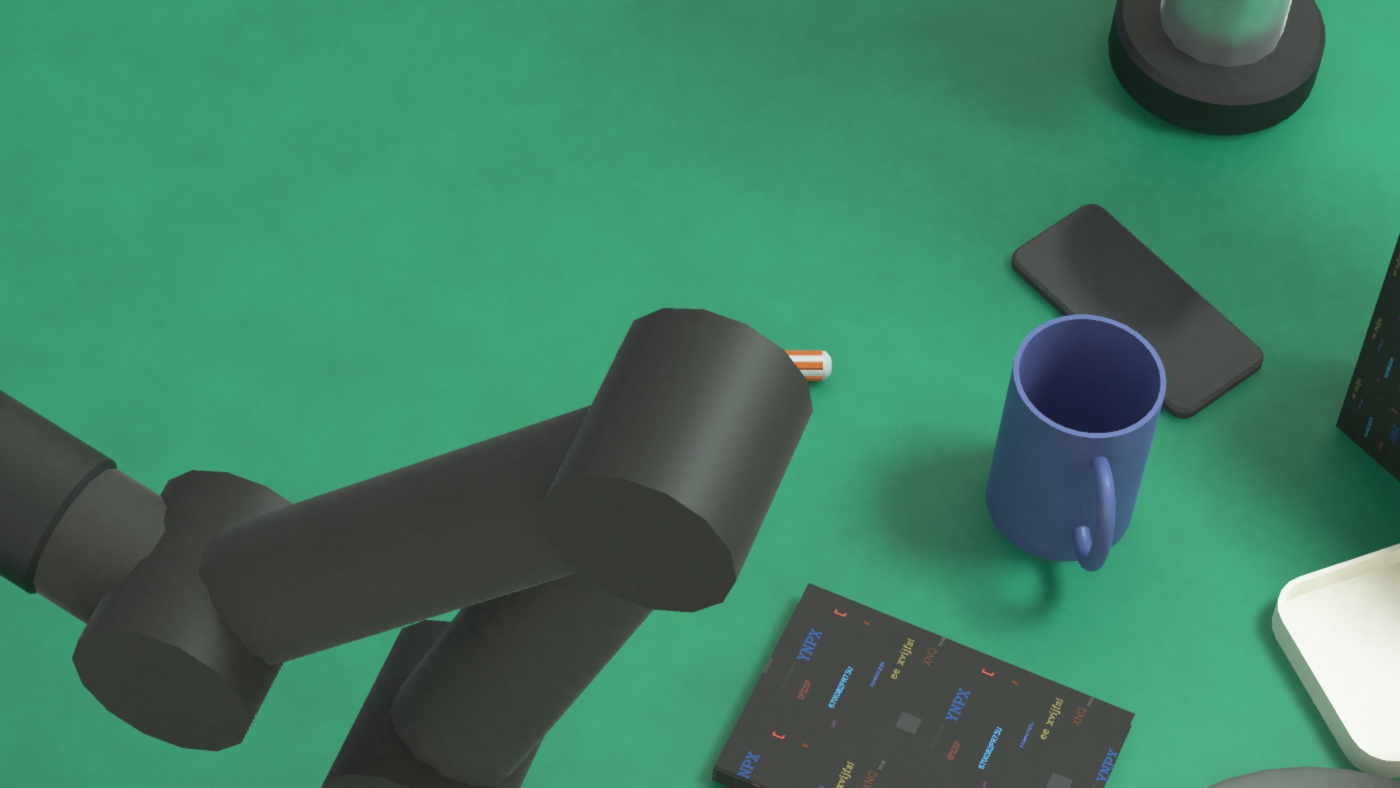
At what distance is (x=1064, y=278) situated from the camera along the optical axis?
7.560 ft

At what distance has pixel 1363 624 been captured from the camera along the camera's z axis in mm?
2185

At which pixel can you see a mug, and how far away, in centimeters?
(1063, 468), 213.3 centimeters

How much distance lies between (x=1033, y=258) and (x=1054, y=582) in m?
0.215

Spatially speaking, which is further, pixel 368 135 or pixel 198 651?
pixel 368 135

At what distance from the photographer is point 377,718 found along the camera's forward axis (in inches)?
75.78

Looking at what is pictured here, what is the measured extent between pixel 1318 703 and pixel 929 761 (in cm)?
21.4

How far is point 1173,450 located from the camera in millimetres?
2248

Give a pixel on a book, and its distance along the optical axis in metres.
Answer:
[909,713], 2.120 metres

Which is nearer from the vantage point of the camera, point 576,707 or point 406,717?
point 406,717

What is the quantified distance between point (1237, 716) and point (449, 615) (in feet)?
1.367

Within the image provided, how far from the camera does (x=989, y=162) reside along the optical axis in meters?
2.362

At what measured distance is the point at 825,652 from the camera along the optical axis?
2139 millimetres

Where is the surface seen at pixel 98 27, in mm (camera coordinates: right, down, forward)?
(-349, -213, 2375)

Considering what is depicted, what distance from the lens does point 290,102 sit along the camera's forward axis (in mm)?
2352

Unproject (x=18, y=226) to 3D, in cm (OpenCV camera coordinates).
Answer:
(-38.0, -9.3, 228.4)

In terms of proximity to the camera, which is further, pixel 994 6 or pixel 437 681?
pixel 994 6

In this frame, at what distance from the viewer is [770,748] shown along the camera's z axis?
210.1 centimetres

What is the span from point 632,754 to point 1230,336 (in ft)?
1.428
